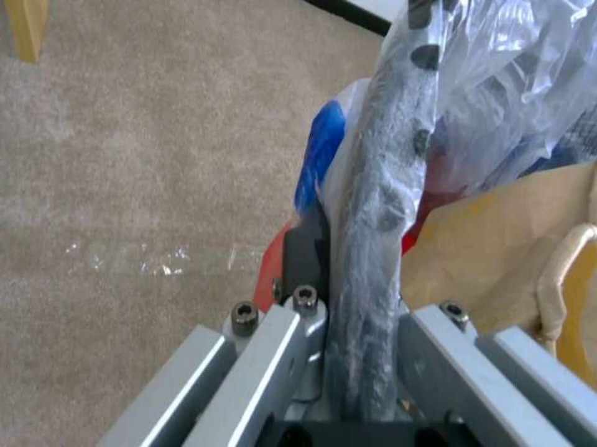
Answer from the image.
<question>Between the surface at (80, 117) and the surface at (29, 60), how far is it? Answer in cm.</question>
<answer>Approximately 11.2 centimetres.</answer>
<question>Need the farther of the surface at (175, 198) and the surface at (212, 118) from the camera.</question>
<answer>The surface at (212, 118).</answer>
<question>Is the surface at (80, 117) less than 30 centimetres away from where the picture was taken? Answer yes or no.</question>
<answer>No.</answer>
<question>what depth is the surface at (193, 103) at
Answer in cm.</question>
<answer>Approximately 65.5 centimetres.</answer>
